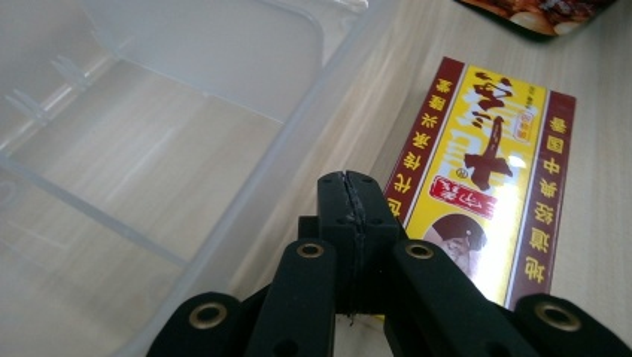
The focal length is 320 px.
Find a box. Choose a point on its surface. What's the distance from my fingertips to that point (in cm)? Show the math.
Where the fingertips would meet: at (343, 199), depth ≈ 11.4 cm
Box: at (474, 189), depth ≈ 11.5 cm
Forward = object depth − fingertip depth = 11.5 − 11.4 = 0.1 cm
Right of the fingertips ≈ 4.7 cm
Down from the fingertips ≈ -0.3 cm
Distance = √(forward² + right² + down²) = √(0.1² + 4.7² + (-0.3)²) = 4.7 cm
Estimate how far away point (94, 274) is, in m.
0.12
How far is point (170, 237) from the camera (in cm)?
13.3
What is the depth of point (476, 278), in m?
0.10
